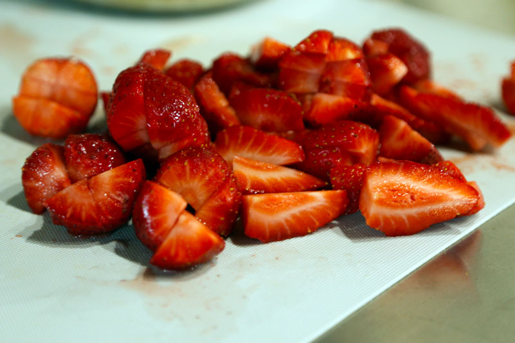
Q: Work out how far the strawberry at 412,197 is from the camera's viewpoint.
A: Roughly 23.8 centimeters from the viewpoint.
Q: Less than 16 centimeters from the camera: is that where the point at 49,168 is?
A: Nope.
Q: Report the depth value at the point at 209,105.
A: Depth: 27.1 centimeters.
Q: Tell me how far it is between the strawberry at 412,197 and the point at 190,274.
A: Looks like 6.7 centimeters.
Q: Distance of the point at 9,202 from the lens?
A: Around 25.4 centimeters.
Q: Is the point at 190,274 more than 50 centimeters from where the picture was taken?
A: Nope.
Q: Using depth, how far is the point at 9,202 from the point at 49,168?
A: About 2.2 centimeters.
